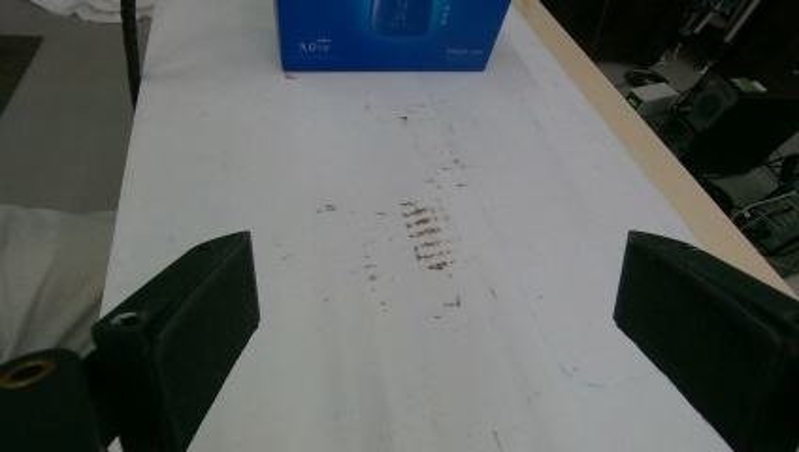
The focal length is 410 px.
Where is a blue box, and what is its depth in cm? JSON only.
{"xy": [342, 34], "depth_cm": 43.1}
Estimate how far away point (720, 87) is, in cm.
126.0
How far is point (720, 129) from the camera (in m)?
1.30
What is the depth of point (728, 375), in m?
0.07
